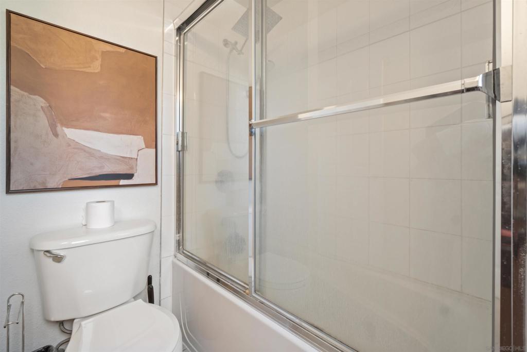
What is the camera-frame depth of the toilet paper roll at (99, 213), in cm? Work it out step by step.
Edges: (85, 214), (114, 214)
Actual size across the view ≈ 14.0 cm
Apparent size = 114 − 85 = 29 px
Focal length ≈ 220 px
Distance from the camera = focal length × actual size ÷ apparent size = 220 × 14.0 ÷ 29 = 106.2 cm
